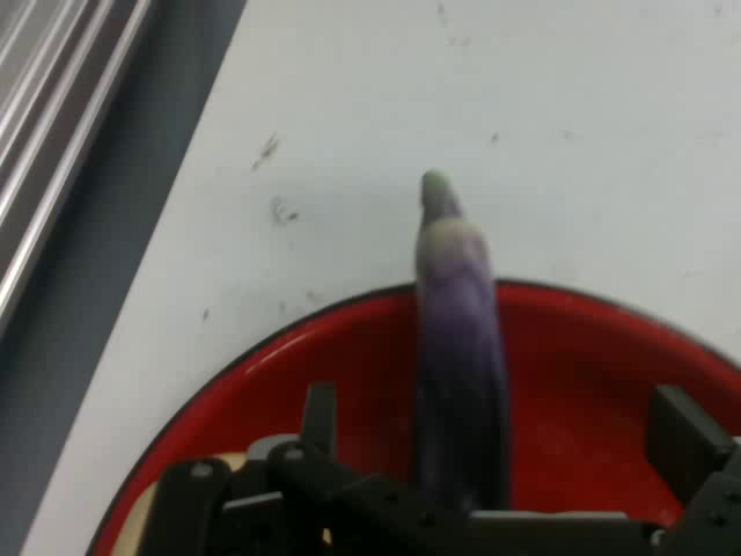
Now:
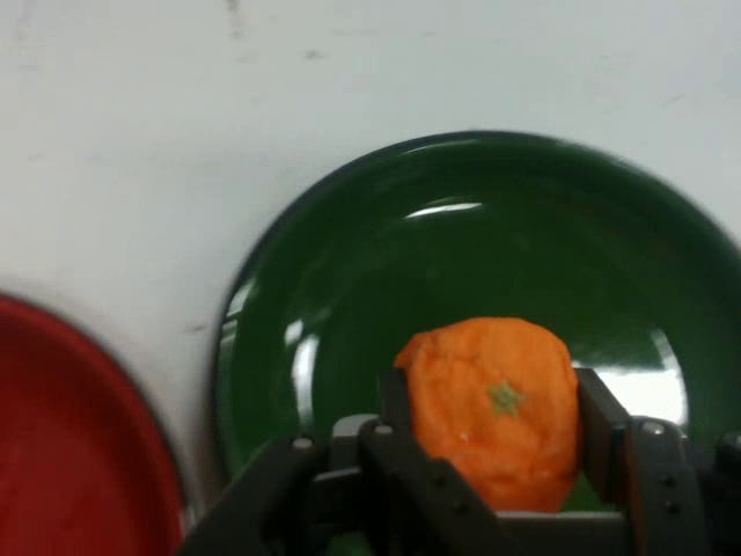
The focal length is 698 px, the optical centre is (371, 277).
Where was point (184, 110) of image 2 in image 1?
[656, 77]
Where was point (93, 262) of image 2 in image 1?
[594, 253]
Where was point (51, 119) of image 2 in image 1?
[497, 99]
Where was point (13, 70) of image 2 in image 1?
[437, 50]
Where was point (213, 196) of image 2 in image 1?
[724, 171]
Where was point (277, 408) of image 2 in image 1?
out of view
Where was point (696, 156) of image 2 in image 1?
out of view
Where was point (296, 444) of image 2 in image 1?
on the gripper
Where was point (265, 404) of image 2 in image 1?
out of view
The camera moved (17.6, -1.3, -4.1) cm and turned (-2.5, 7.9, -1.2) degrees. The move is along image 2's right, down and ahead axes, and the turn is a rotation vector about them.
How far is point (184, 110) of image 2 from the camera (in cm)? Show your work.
In image 1: (656, 77)
Lens distortion: small
Without the rotation = (656, 77) rotated by (2.5, -7.9, 1.2) degrees = (556, 58)
Parallax in x = 556 - 184 = 372 px
Pixels from centre = 556 - 371 = 185 px
Depth = (focal length · move right - pixels from centre · move ahead) / parallax = (698 · 17.6 - 185 · (-4.1)) / 372 = (12284.8 - (-758.5)) / 372 = 13043.3 / 372 = 35.1 cm
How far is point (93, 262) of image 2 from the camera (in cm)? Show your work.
In image 1: (594, 253)
Lens distortion: small
Without the rotation = (594, 253) rotated by (2.5, -7.9, 1.2) degrees = (493, 227)
Parallax in x = 493 - 93 = 400 px
Pixels from centre = 493 - 371 = 122 px
Depth = (focal length · move right - pixels from centre · move ahead) / parallax = (698 · 17.6 - 122 · (-4.1)) / 400 = (12284.8 - (-500.2)) / 400 = 12785 / 400 = 32.0 cm
